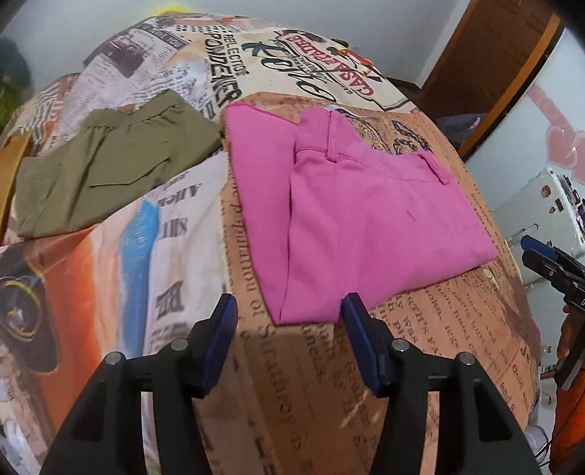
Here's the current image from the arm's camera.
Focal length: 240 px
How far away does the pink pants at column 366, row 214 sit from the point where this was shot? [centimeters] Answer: 15.0 cm
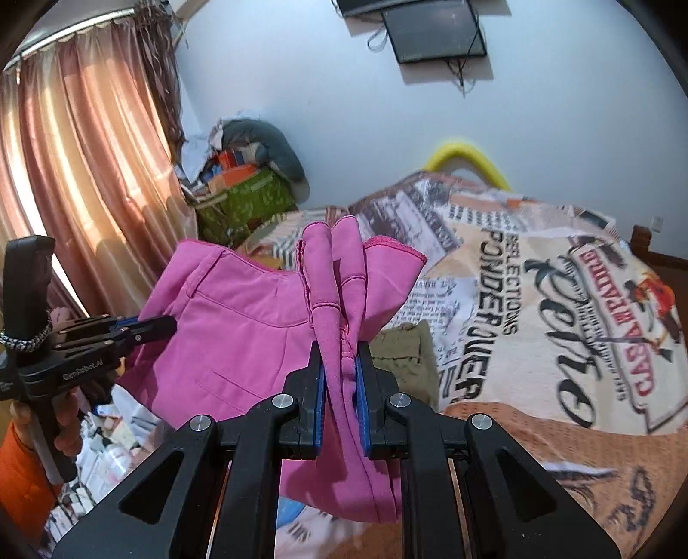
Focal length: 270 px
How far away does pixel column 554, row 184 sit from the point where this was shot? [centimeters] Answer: 87.4 cm
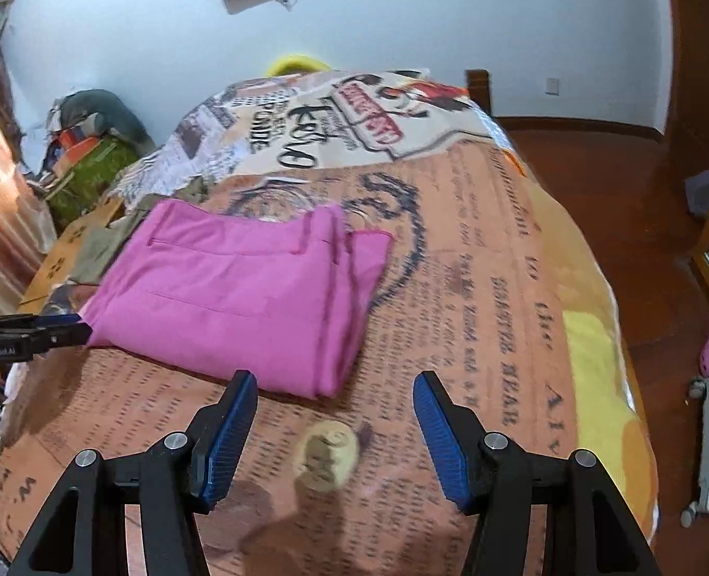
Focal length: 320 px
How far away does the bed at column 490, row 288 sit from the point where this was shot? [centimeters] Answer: 21.6 cm
